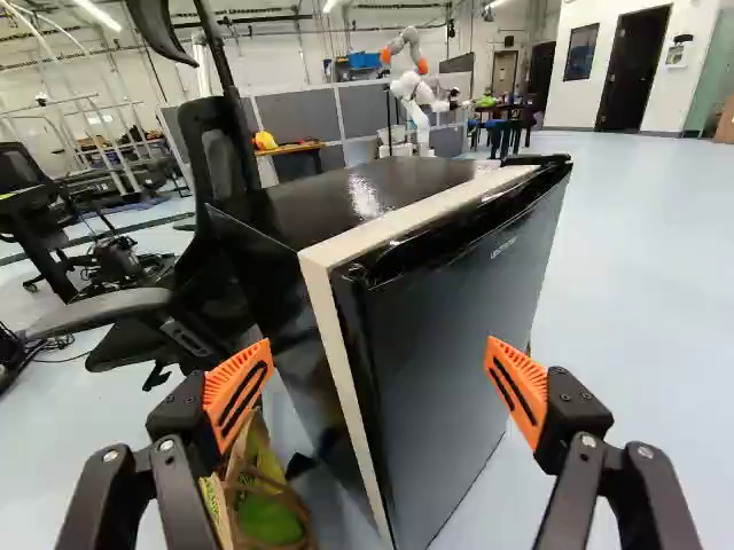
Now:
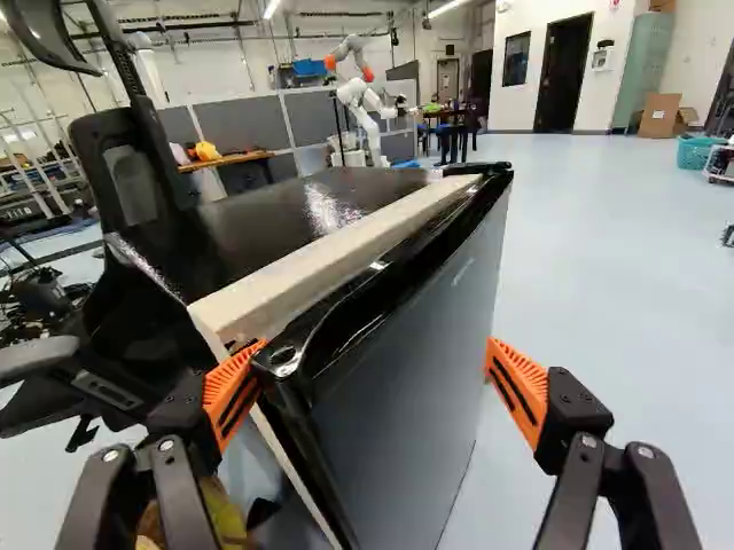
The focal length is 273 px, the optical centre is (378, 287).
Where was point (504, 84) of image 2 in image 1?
[565, 78]
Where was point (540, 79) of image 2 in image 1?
[606, 74]
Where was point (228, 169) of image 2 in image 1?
[282, 158]
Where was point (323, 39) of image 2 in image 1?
[379, 32]
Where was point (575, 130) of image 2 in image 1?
[642, 130]
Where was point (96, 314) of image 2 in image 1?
[188, 271]
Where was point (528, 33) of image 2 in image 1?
[596, 26]
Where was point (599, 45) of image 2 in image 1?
[675, 40]
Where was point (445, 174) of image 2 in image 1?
[503, 164]
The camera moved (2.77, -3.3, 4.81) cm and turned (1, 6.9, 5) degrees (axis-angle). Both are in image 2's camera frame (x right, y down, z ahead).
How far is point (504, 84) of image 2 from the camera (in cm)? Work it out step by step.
Same point in image 1: (565, 78)
Lens distortion: small
Without the rotation = (565, 78) rotated by (-1, -6.9, -5) degrees = (502, 86)
Disparity in x = 502 - 504 = -2 px, too small to triangulate
Depth by eye ≈ 653.0 cm
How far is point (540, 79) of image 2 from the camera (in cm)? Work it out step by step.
Same point in image 1: (606, 74)
Lens distortion: too large to triangulate
Depth by eye ≈ 585.7 cm
